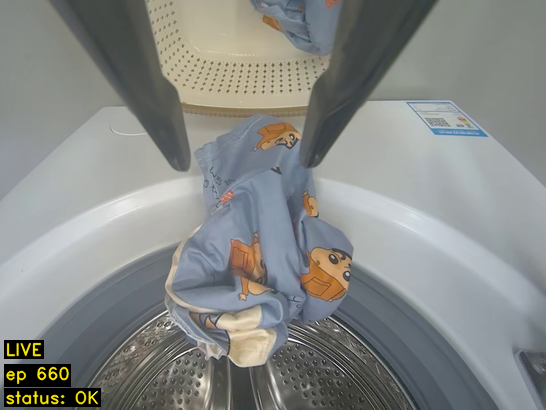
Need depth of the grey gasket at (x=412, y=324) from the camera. 21.0 cm, roughly.
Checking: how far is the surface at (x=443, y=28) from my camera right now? 42.2 cm.
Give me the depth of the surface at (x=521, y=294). Maybe 21.6 cm.
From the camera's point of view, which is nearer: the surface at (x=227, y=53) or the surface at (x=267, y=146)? The surface at (x=267, y=146) sits closer.
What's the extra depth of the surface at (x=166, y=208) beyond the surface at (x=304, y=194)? The surface at (x=166, y=208) is farther by 4.3 cm.
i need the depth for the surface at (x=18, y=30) Roughly 39.4 cm from the viewpoint.
